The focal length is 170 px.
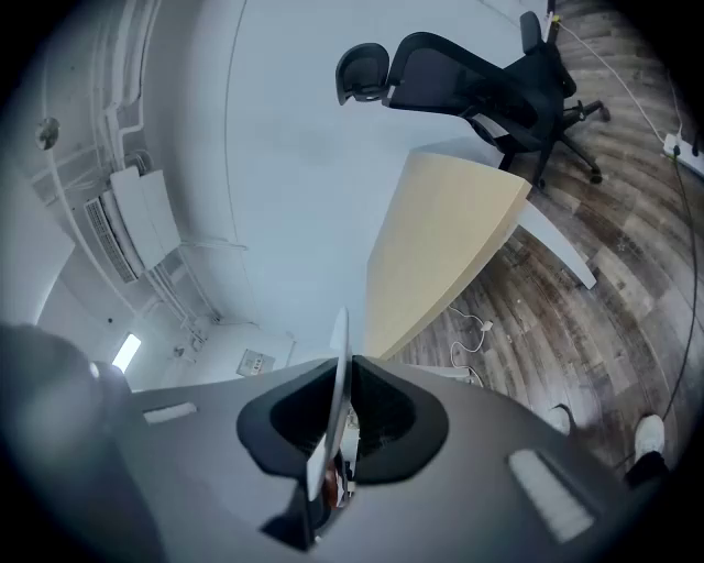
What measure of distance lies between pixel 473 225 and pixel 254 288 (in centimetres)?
236.3

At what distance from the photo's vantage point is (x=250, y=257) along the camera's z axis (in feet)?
5.586

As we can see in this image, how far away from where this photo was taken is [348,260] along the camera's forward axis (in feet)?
5.219

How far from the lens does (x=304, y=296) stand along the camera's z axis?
203.4cm

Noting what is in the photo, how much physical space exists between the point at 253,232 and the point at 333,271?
2.947 ft

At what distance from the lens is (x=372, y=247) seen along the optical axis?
4.823ft

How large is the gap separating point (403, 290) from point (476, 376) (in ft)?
3.092

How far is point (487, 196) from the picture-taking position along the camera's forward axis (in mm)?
278

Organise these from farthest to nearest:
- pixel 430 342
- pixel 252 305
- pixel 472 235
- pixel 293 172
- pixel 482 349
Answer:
pixel 252 305 → pixel 430 342 → pixel 293 172 → pixel 482 349 → pixel 472 235

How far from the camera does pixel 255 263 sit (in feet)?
5.746

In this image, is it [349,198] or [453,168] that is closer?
[453,168]

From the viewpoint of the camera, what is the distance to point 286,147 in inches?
38.28

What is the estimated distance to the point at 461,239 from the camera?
0.357 meters

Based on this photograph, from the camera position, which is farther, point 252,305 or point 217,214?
point 252,305

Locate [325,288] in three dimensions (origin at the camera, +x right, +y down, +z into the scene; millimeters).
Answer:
(-296, 123, 1898)

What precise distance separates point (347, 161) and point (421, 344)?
187.1 cm

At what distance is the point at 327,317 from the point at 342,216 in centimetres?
146.1

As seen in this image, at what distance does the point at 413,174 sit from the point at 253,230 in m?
1.458

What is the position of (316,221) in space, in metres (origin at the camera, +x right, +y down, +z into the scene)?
(-0.292, -0.478, 1.353)

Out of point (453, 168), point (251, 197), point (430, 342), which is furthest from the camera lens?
point (430, 342)

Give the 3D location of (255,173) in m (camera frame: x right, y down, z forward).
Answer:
(-0.759, -0.840, 1.098)

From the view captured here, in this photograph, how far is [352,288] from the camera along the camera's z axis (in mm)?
1849

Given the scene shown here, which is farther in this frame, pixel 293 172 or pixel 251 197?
pixel 251 197
